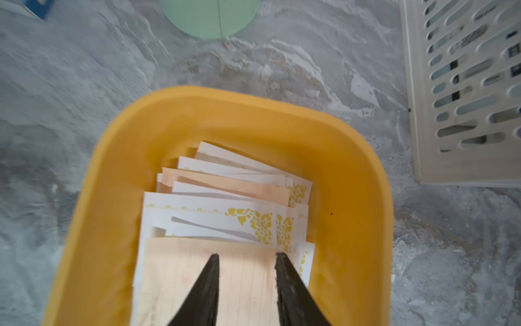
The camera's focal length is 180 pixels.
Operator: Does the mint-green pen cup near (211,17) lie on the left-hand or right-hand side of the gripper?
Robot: left
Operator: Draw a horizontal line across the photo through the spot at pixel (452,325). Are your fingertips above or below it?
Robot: above
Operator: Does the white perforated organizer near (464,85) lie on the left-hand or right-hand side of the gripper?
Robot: right
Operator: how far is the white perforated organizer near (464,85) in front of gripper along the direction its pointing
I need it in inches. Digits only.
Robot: 3.5
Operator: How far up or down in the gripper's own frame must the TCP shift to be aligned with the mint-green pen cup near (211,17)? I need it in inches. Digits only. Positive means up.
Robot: 4.9
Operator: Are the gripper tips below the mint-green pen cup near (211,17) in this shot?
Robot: yes
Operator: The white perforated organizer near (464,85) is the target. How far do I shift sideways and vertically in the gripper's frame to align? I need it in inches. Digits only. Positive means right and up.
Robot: [6.5, 2.9]
